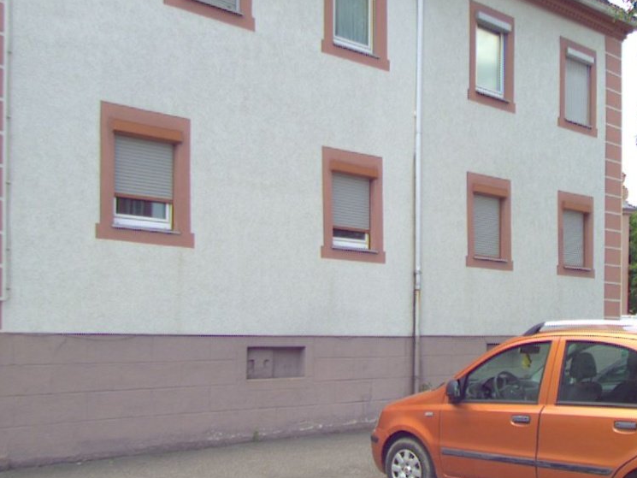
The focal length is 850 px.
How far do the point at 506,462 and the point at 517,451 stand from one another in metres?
0.13

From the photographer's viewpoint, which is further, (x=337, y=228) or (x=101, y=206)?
(x=337, y=228)

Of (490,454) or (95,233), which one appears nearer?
(490,454)

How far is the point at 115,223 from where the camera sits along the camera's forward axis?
30.9 ft

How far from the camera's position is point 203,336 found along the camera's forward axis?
1005 centimetres

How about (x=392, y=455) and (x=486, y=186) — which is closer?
(x=392, y=455)

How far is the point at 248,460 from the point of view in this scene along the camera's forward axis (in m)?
8.82

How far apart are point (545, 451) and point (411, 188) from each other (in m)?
6.82

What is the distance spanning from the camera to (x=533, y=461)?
20.5 feet

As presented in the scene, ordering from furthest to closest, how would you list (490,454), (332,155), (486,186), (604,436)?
(486,186), (332,155), (490,454), (604,436)

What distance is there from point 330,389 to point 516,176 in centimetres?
538

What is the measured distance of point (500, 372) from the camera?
704cm

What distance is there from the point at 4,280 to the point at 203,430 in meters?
2.86

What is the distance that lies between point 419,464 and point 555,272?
862 cm

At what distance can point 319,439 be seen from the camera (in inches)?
413

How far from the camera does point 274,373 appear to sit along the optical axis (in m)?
10.8

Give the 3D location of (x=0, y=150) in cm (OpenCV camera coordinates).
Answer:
(-320, -85, 866)

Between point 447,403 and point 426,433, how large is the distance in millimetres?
324

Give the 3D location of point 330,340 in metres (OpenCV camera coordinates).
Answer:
(0.16, 1.33, 11.42)

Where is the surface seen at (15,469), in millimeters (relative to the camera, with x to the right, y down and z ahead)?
(-3013, 2202, 8265)

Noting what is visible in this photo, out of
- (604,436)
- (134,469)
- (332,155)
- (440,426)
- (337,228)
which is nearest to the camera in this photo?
(604,436)

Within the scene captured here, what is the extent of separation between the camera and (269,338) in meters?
10.7

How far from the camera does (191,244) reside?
10014 millimetres
